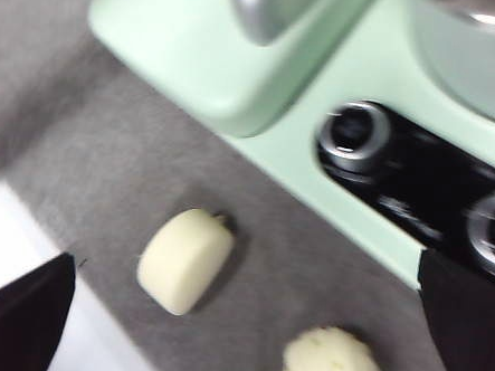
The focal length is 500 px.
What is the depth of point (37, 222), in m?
0.416
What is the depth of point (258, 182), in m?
0.352
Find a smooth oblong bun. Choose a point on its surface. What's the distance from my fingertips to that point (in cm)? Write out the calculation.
Where the fingertips would meet: pixel (249, 268), depth ≈ 12.3 cm
Smooth oblong bun: pixel (183, 260), depth ≈ 30.5 cm
Ahead = object depth - fingertip depth = 30.5 - 12.3 = 18.2 cm
Right of the fingertips ≈ -3.9 cm
Down from the fingertips ≈ 3.9 cm
Total distance = √(ahead² + right² + down²) = √(18.2² + (-3.9)² + 3.9²) = 19.0 cm
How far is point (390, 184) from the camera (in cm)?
25.6
